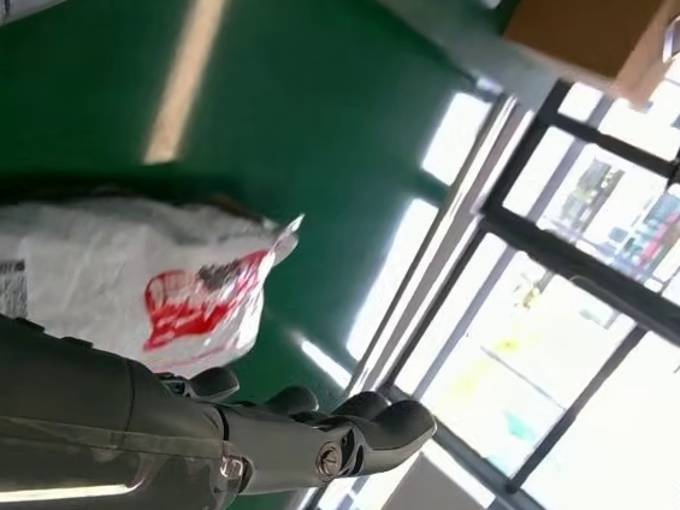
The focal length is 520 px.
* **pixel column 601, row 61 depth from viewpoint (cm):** 51
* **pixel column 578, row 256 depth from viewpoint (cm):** 292
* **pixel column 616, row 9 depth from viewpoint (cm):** 48
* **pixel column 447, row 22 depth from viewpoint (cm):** 45
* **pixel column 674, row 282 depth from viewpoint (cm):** 275
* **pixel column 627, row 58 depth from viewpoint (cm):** 50
